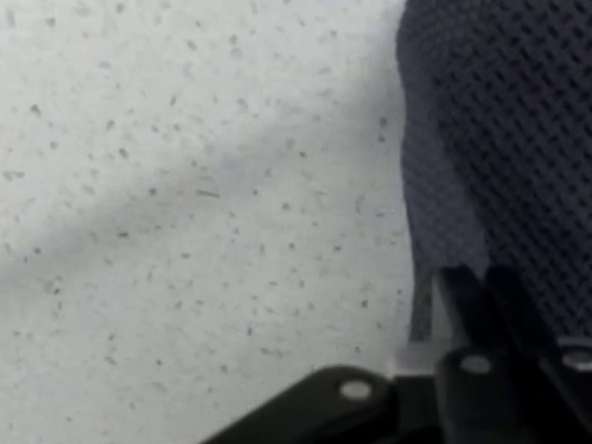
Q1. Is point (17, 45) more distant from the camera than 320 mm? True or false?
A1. false

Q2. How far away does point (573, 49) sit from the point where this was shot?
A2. about 195 mm

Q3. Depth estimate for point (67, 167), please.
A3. about 253 mm

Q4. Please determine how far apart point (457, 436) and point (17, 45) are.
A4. about 187 mm

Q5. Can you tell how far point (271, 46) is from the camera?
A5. about 224 mm

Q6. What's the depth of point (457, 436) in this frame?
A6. about 101 mm

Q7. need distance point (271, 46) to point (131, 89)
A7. about 42 mm

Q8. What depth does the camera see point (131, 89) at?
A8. about 238 mm

